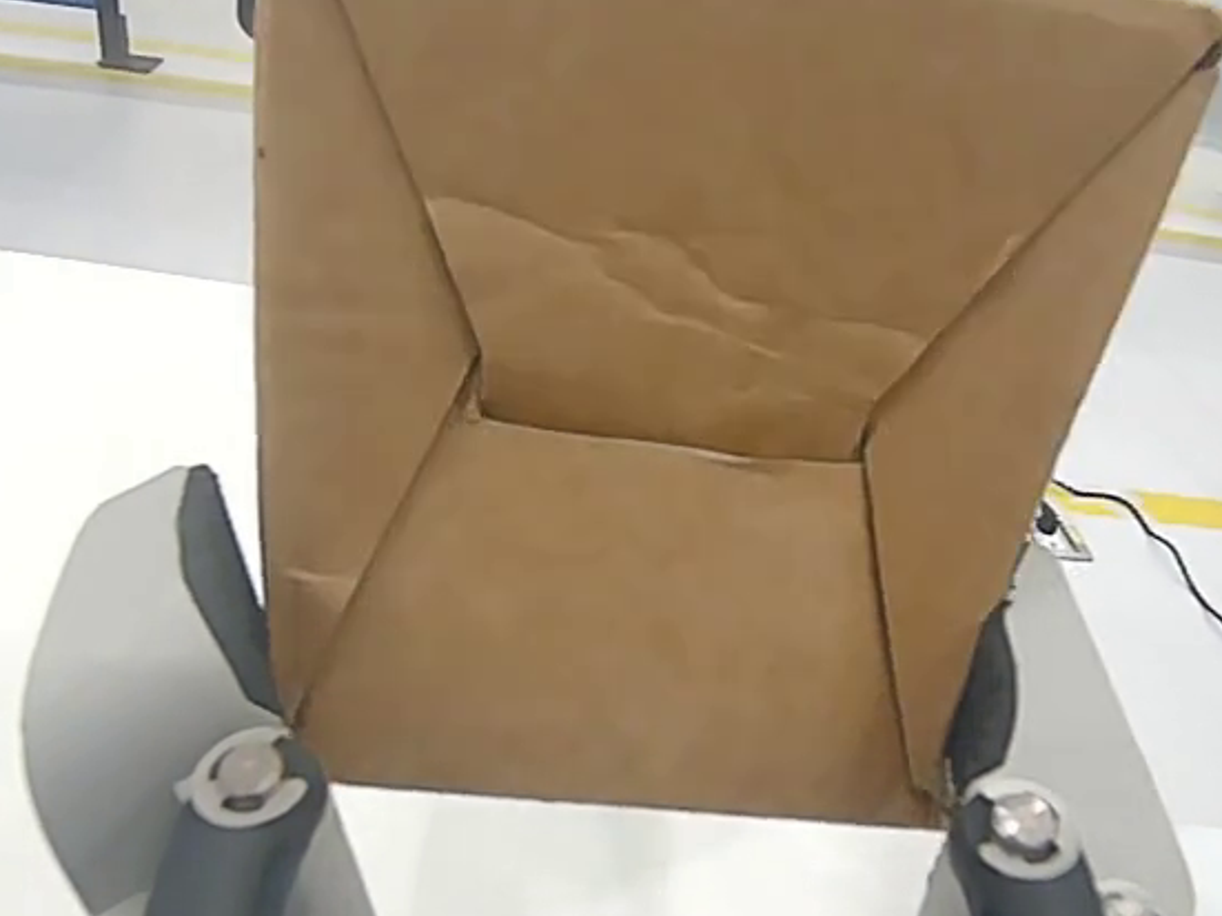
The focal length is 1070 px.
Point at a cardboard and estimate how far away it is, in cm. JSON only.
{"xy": [690, 260], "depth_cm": 9.8}
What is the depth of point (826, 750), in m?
0.116
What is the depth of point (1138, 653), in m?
1.591
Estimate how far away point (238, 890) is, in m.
0.082
